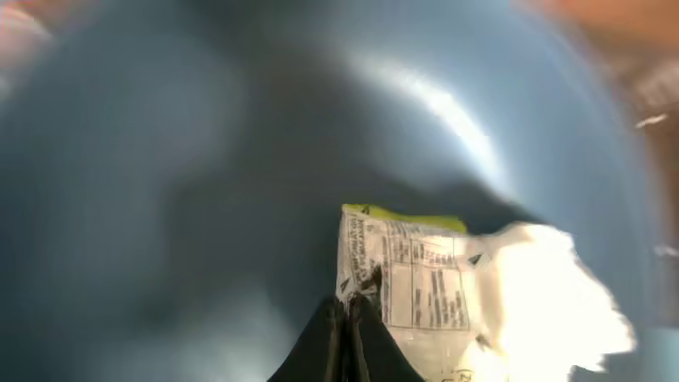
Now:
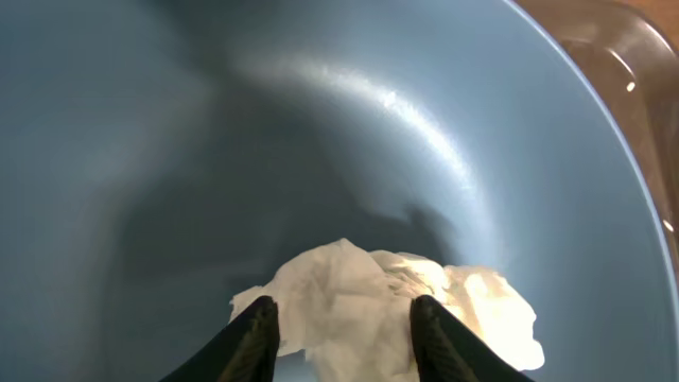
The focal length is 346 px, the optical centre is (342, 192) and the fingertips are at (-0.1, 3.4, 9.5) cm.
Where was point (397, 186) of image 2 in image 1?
[426, 160]
